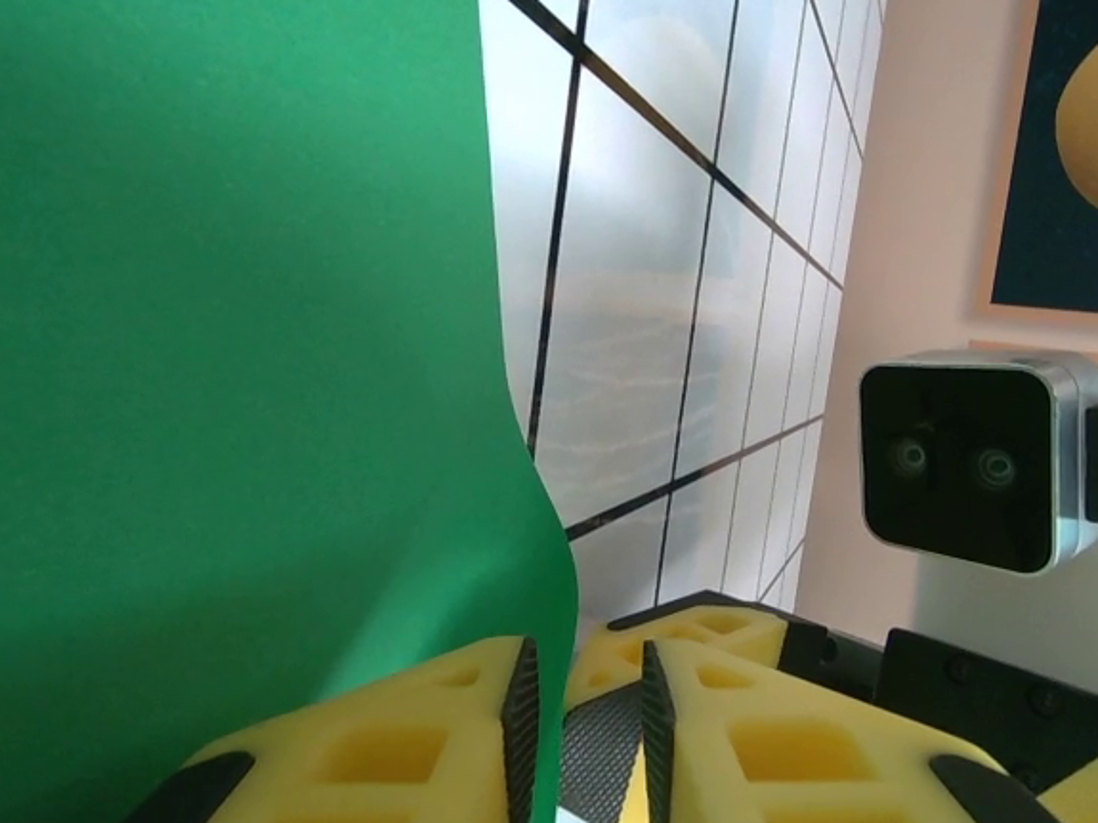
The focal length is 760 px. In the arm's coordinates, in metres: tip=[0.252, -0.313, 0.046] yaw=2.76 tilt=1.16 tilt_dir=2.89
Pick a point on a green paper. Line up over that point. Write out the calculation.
Green paper: pixel (258, 489)
Spot straight below the gripper: (377, 609)
Error right in the picture: about -0.015 m
Error up in the picture: about 0.025 m
Picture right, in the arm's axes = (cos(yaw), sin(yaw)) = (cos(2.76), sin(2.76)) = (-0.928, 0.372)
Picture up, in the arm's axes = (-sin(yaw), cos(yaw)) = (-0.372, -0.928)
Move = error right * picture right + error up * picture up = -0.015 * (-0.928, 0.372) + 0.025 * (-0.372, -0.928) = (0.005, -0.029) m
Goal = tip + move = (0.252, -0.313) + (0.005, -0.029) = (0.257, -0.342) m
Length of the move = sqrt(0.005^2 + (-0.029)^2) = 0.029 m
Lined up before the move (within 0.02 m)? 0.029 >= 0.02, so no
